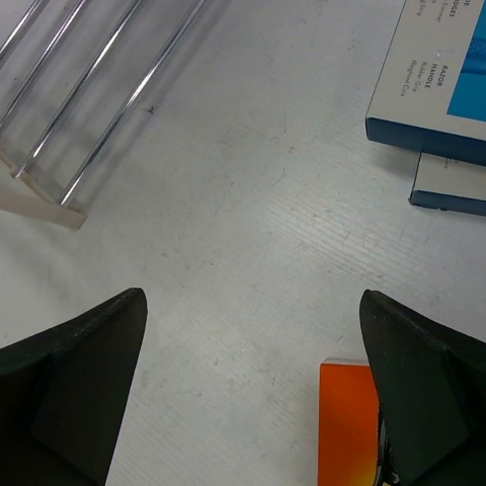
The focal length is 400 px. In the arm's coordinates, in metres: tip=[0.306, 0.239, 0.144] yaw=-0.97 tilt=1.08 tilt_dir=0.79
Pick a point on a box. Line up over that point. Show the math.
Box: pixel (452, 184)
Going straight down, the gripper lands at: (314, 302)
Gap right in the picture ≈ 0.090 m
Gap up in the picture ≈ 0.067 m
Picture right, in the arm's axes = (cos(yaw), sin(yaw)) = (cos(-0.97), sin(-0.97)) = (0.565, -0.825)
Picture up, in the arm's axes = (-sin(yaw), cos(yaw)) = (0.825, 0.565)
Move = gap right · picture right + gap up · picture up = 0.090 · (0.565, -0.825) + 0.067 · (0.825, 0.565) = (0.106, -0.036) m
Goal = tip + move = (0.306, 0.239) + (0.106, -0.036) = (0.412, 0.203) m
Distance to move = √(0.106² + (-0.036)²) = 0.112 m
Lined up to begin with (within 0.02 m)? 0.112 ≥ 0.02, so no
